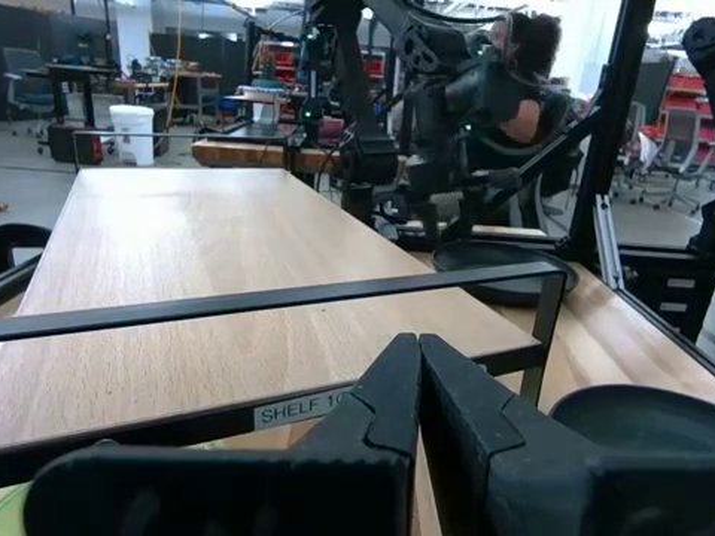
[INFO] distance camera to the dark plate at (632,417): 15.3 inches
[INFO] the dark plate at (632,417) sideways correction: 7.6 inches to the right
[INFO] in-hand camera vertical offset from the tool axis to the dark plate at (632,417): 7.4 inches down
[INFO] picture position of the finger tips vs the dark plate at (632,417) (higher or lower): higher
